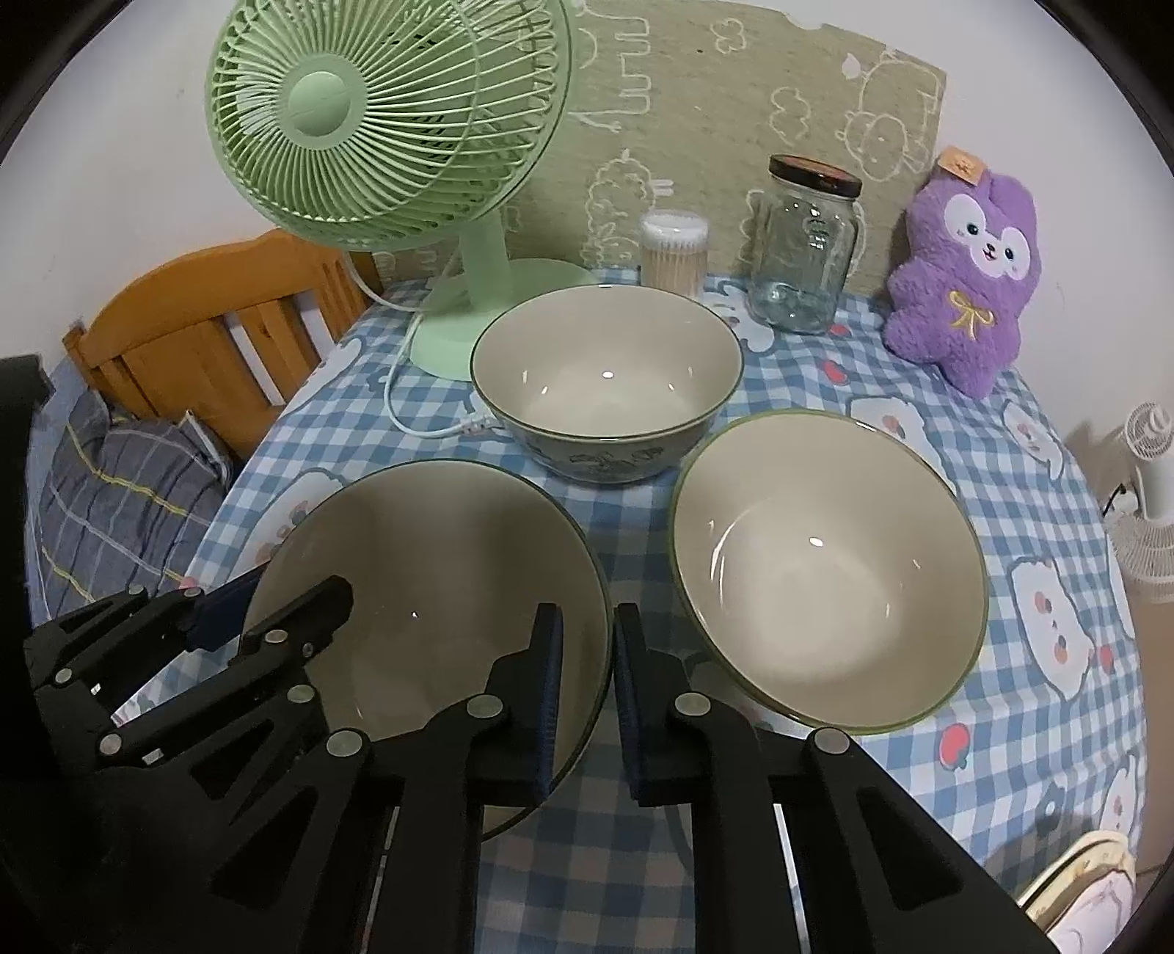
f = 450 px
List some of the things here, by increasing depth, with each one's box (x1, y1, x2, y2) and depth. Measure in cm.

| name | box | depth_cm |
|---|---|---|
| glass jar | [748, 156, 862, 333] | 24.5 |
| toothpick container | [641, 210, 709, 301] | 29.8 |

